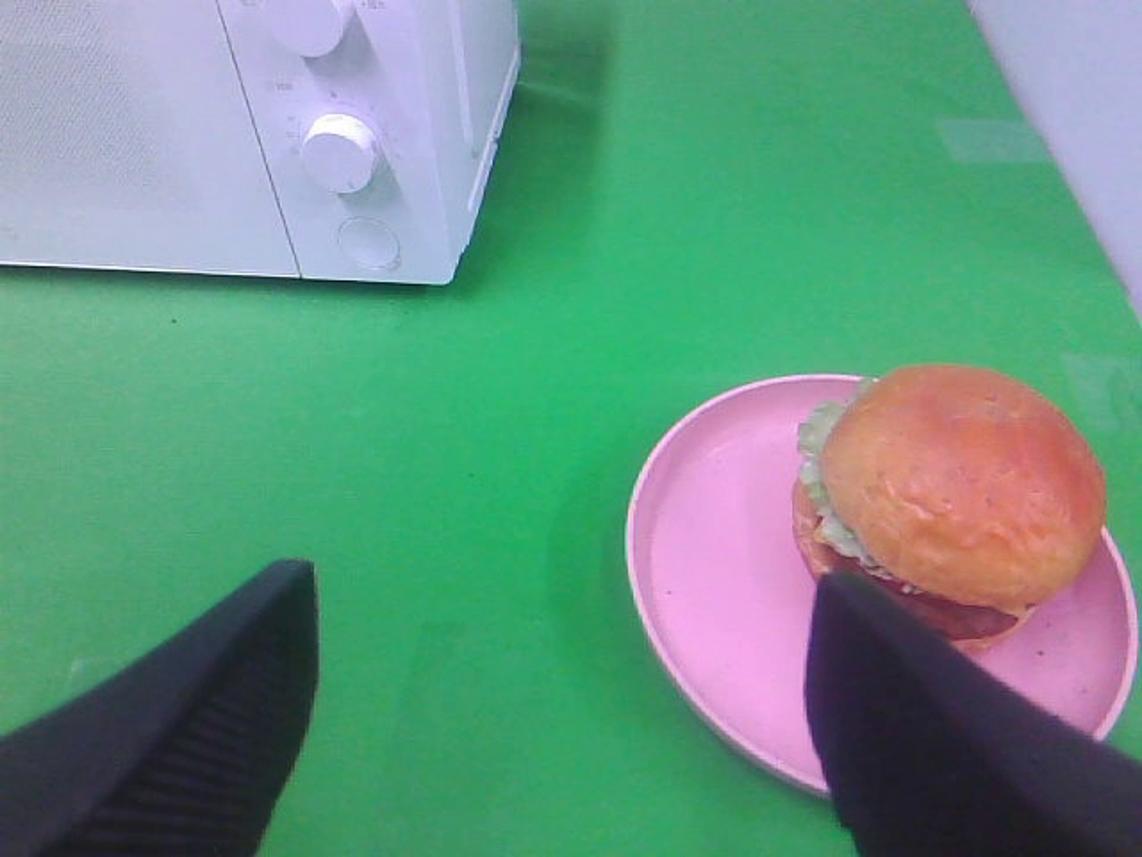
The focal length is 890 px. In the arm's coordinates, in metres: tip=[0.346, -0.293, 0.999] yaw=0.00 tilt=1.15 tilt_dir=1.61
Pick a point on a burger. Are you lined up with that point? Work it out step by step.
Burger: pixel (948, 490)
Going straight down, the gripper lands: below the image
Error right in the image ≈ 0.113 m
Error up in the image ≈ 0.116 m
Image right, in the arm's axes = (cos(yaw), sin(yaw)) = (cos(0.00), sin(0.00)) = (1.000, 0.000)
Image up, in the arm's axes = (-sin(yaw), cos(yaw)) = (0.000, 1.000)
Move = error right · image right + error up · image up = 0.113 · (1.000, 0.000) + 0.116 · (0.000, 1.000) = (0.113, 0.116) m
Target = tip + move = (0.346, -0.293) + (0.113, 0.116) = (0.459, -0.177) m
Distance to move = √(0.113² + 0.116²) = 0.162 m
Lined up (within 0.02 m)? 0.162 ≥ 0.02, so no
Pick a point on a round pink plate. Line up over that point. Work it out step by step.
Round pink plate: pixel (714, 556)
Going straight down, the gripper lands: below the image
Error right in the image ≈ 0.052 m
Error up in the image ≈ 0.172 m
Image right, in the arm's axes = (cos(yaw), sin(yaw)) = (cos(0.00), sin(0.00)) = (1.000, 0.000)
Image up, in the arm's axes = (-sin(yaw), cos(yaw)) = (0.000, 1.000)
Move = error right · image right + error up · image up = 0.052 · (1.000, 0.000) + 0.172 · (0.000, 1.000) = (0.052, 0.172) m
Target = tip + move = (0.346, -0.293) + (0.052, 0.172) = (0.398, -0.121) m
Distance to move = √(0.052² + 0.172²) = 0.180 m
Lined up before moving (within 0.02 m)? 0.180 ≥ 0.02, so no
